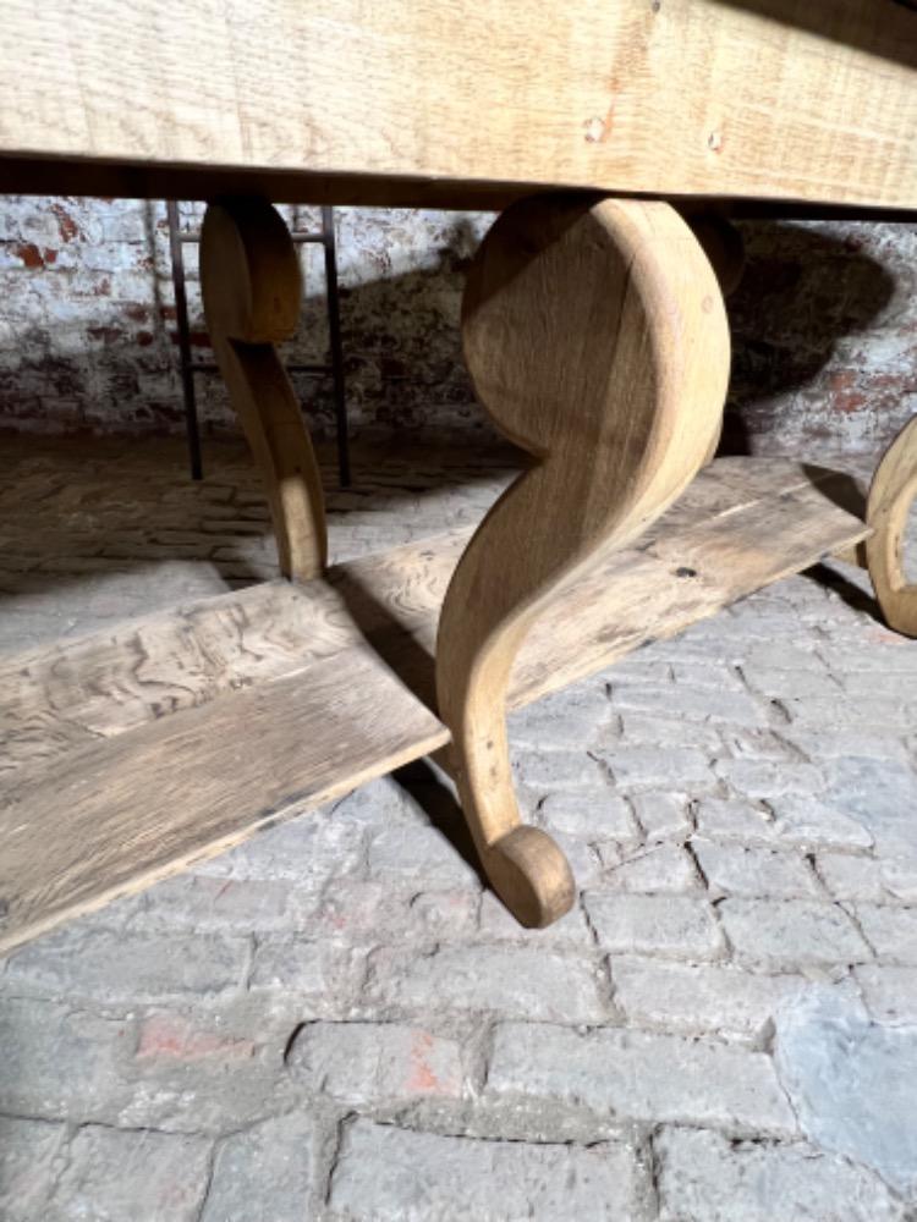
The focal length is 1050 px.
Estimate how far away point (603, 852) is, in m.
1.185
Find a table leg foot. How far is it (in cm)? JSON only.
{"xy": [593, 479], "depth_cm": 89.7}
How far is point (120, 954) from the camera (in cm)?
107.3
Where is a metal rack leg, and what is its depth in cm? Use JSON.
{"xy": [185, 341], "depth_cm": 216.2}
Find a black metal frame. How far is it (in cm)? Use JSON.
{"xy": [294, 368], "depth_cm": 218.9}
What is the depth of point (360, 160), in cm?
76.0
